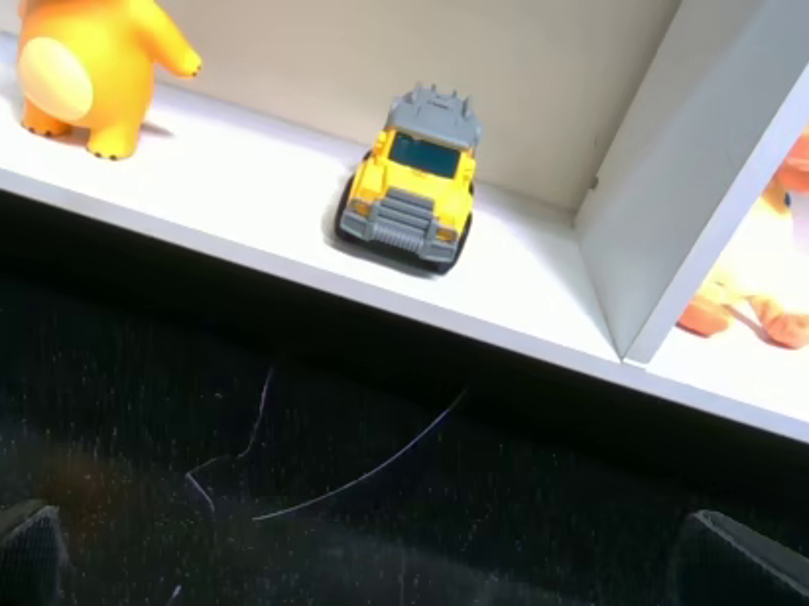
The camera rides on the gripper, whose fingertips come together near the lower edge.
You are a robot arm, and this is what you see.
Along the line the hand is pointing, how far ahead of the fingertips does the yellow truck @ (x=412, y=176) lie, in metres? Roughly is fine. 0.23 metres
